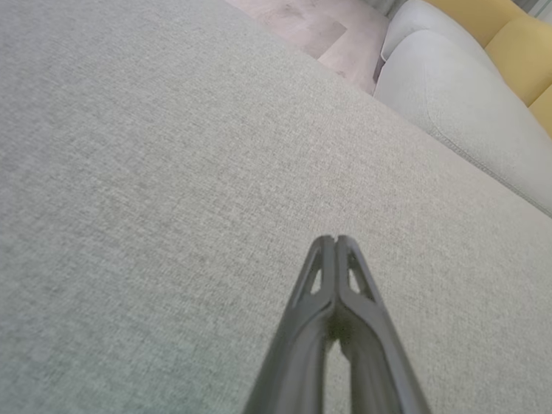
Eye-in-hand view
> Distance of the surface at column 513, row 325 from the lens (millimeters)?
Maybe 210 millimeters.
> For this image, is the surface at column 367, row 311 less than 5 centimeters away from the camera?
No.
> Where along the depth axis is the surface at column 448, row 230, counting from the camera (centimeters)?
25 centimeters, roughly.
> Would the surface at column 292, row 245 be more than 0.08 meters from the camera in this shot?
Yes.
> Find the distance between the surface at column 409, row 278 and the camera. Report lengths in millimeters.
Roughly 201 millimeters from the viewpoint.
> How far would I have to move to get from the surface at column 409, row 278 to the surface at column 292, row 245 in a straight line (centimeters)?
About 7 centimeters, straight-line.
